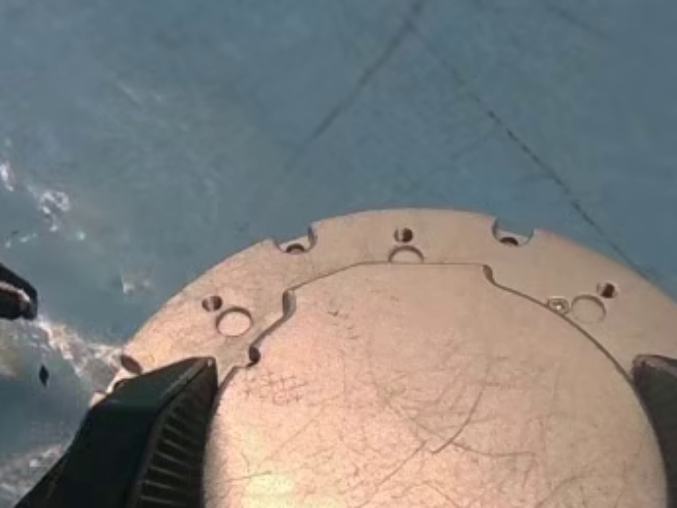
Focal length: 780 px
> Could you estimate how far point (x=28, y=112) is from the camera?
around 18.5 cm
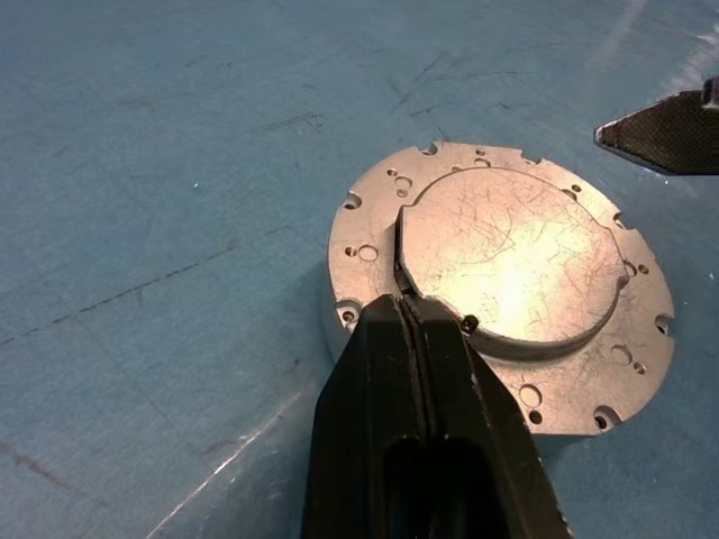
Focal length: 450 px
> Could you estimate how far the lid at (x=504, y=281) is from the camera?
around 10.9 cm
